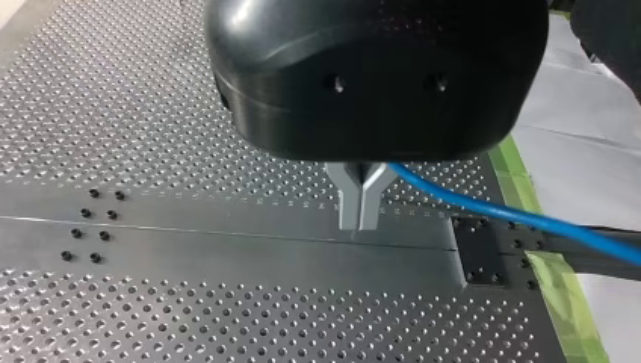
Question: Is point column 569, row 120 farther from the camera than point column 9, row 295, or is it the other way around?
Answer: Point column 569, row 120.

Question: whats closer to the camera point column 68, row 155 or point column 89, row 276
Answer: Point column 89, row 276.

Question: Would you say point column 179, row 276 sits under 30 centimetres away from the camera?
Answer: No.

